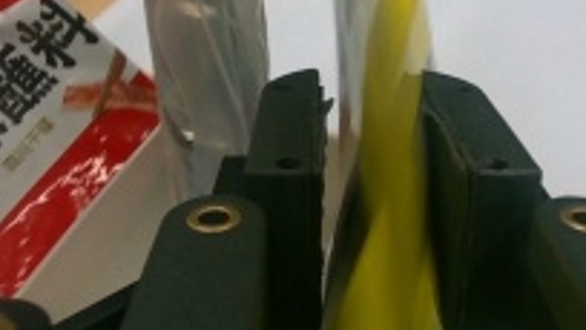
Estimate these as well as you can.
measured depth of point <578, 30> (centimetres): 36
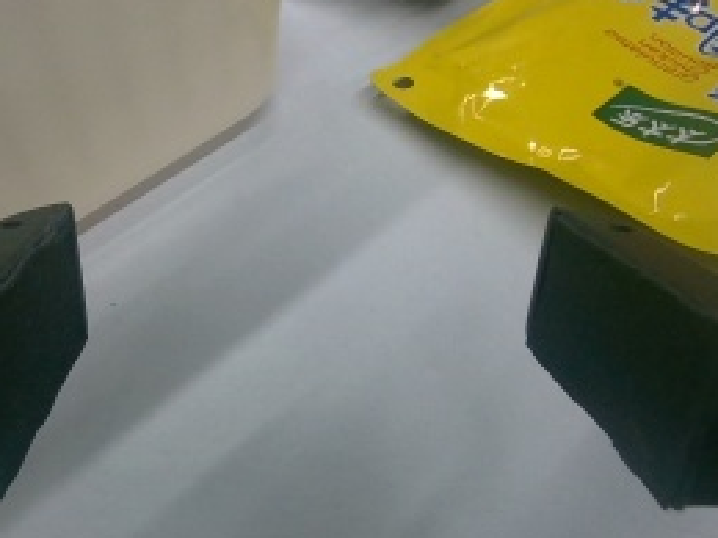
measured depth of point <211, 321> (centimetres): 15
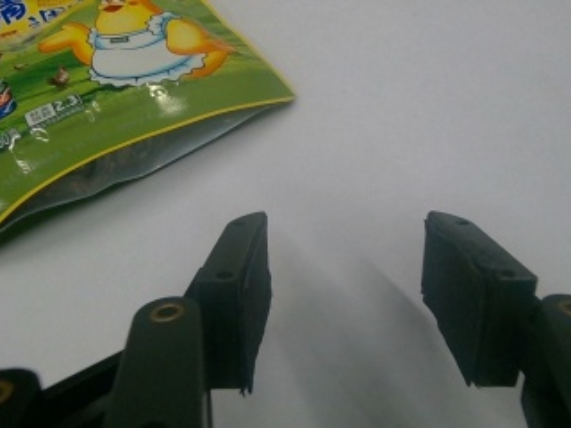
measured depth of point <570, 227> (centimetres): 12
